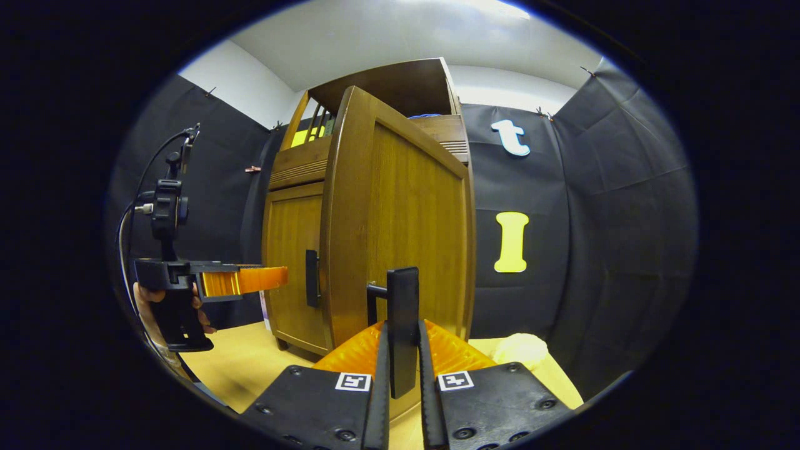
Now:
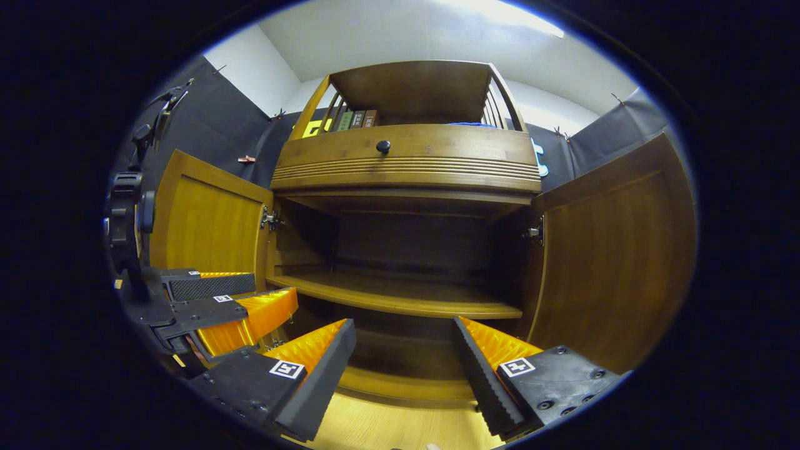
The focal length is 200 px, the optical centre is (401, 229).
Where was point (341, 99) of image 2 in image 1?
[323, 108]
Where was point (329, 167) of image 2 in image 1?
[307, 168]
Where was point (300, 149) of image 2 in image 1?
[288, 157]
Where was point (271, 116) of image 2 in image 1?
[270, 128]
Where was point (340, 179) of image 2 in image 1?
[314, 176]
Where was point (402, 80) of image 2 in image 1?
[371, 86]
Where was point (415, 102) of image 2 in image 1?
[388, 103]
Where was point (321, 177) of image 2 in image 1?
[302, 176]
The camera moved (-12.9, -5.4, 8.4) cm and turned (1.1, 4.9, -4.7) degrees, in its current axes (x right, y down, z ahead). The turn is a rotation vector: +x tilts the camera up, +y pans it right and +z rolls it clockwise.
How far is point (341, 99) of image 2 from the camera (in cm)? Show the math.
Match in image 1: (323, 108)
Lens distortion: too large to triangulate
Depth by eye ≈ 64.5 cm
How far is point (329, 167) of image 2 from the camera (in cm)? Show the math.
Match in image 1: (307, 168)
Lens distortion: too large to triangulate
Depth by eye ≈ 36.1 cm
